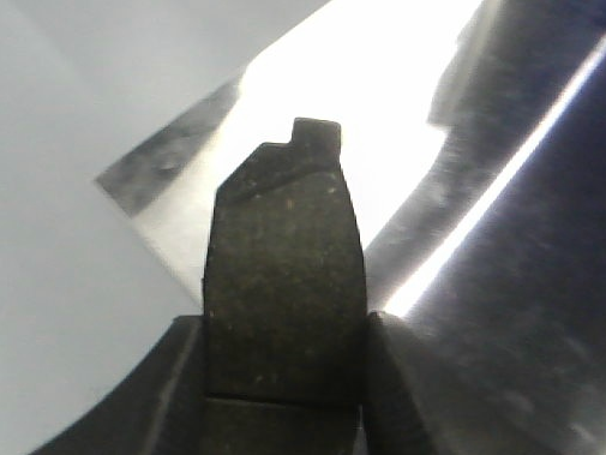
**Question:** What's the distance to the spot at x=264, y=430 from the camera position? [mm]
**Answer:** That's 116 mm.

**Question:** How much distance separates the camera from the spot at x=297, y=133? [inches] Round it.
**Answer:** It's roughly 5 in from the lens.

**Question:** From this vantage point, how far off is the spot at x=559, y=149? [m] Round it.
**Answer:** The camera is 0.41 m from the spot at x=559, y=149.

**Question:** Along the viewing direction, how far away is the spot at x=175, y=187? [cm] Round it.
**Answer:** 43 cm, roughly.

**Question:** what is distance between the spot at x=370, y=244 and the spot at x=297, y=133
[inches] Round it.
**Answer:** Somewhere around 11 in.

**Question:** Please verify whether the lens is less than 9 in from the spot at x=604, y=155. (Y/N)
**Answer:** N.

